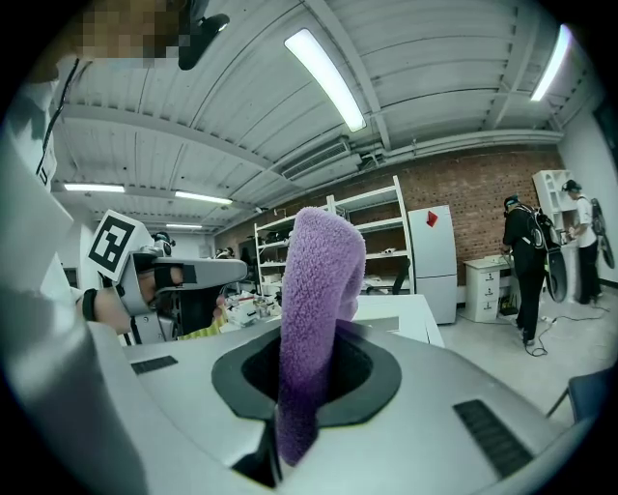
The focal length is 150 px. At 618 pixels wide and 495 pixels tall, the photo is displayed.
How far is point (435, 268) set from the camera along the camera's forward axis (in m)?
1.49

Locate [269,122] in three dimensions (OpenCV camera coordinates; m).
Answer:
(-0.556, -1.775, 1.598)

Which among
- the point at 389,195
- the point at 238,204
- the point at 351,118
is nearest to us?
the point at 351,118

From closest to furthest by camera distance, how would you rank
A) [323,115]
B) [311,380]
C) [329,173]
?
1. [311,380]
2. [323,115]
3. [329,173]

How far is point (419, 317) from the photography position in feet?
1.81

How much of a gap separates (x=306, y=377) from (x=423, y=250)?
205.8 centimetres

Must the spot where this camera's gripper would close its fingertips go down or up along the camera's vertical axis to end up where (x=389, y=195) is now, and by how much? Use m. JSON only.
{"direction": "up", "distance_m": 0.904}

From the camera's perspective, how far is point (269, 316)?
9.110ft

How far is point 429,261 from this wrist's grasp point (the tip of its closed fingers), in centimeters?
206.1

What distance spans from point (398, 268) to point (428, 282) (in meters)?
0.75

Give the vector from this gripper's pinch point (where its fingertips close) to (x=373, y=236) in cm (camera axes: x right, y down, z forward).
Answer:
(114.8, -31.2, 240.4)

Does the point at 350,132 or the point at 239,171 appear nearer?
the point at 350,132

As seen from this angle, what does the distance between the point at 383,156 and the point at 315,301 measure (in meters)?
2.90

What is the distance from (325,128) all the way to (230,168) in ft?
6.38

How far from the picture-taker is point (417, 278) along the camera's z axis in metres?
1.61

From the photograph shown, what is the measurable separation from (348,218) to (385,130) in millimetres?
1628

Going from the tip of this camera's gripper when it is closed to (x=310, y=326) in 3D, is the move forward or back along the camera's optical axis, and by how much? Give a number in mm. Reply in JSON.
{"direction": "back", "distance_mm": 33}

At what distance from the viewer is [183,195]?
2.29m

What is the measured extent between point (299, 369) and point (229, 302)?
3.22m

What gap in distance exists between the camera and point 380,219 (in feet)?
7.98

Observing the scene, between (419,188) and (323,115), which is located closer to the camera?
(323,115)

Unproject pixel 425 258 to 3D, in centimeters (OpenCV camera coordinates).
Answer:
(144.2, 9.9, 155.0)

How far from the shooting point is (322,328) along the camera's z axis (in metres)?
0.07

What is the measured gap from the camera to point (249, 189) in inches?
138.56

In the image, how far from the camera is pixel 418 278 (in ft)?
5.26

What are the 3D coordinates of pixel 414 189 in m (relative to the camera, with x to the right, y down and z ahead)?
(1.810, -1.068, 2.102)

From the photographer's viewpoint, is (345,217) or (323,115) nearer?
(323,115)
